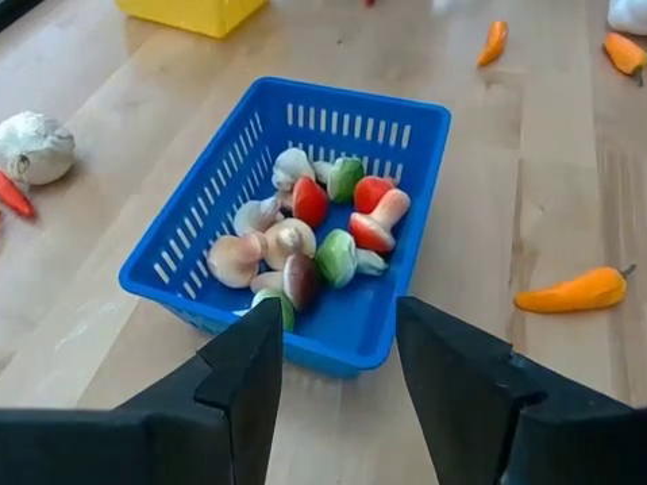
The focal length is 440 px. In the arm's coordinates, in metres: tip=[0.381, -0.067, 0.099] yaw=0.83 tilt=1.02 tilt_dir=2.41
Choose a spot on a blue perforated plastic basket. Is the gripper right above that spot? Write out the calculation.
Blue perforated plastic basket: pixel (215, 215)
Going straight down, the gripper lands at: (324, 440)
Gap right in the image ≈ -0.055 m
Gap up in the image ≈ 0.106 m
Image right, in the arm's axes = (cos(yaw), sin(yaw)) = (cos(0.83), sin(0.83)) = (0.675, 0.738)
Image up, in the arm's axes = (-sin(yaw), cos(yaw)) = (-0.738, 0.675)
Move = gap right × image right + gap up × image up = -0.055 × (0.675, 0.738) + 0.106 × (-0.738, 0.675) = (-0.115, 0.031) m
New position = tip + move = (0.381, -0.067) + (-0.115, 0.031) = (0.266, -0.036) m
Length of the move = √((-0.115)² + 0.031²) = 0.119 m
Lined up (within 0.02 m)? 0.119 ≥ 0.02, so no
